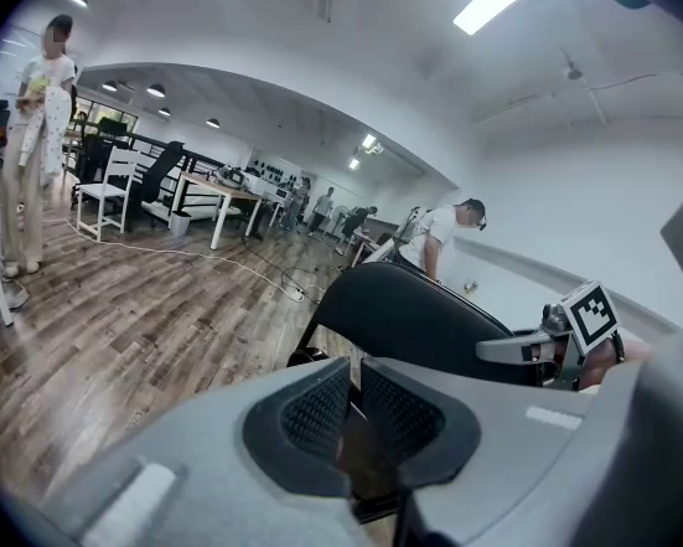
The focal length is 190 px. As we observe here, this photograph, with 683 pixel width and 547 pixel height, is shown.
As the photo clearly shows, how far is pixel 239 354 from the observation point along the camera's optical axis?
1100 millimetres

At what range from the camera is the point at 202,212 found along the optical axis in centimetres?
287.5

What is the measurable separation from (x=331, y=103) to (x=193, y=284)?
2.53 meters

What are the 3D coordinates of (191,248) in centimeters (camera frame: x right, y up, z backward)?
(-180.9, 28.7, -193.2)

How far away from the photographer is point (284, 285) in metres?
2.25

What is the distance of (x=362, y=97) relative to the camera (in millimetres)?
1836

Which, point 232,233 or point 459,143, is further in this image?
point 232,233

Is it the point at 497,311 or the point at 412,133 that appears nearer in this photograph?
the point at 497,311

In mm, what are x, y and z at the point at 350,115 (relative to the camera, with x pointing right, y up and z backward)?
(79, 1972, -1917)

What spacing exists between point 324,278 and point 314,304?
1004 mm

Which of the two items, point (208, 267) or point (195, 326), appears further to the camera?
point (208, 267)

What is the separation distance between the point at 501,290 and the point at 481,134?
96.92 inches

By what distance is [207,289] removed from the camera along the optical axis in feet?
4.88

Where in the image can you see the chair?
(418, 319)

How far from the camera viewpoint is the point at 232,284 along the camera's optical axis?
174.7 centimetres

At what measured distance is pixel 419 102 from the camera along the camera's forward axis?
1882 millimetres

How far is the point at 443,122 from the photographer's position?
1985mm

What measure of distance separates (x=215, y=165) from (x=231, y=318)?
9.239ft
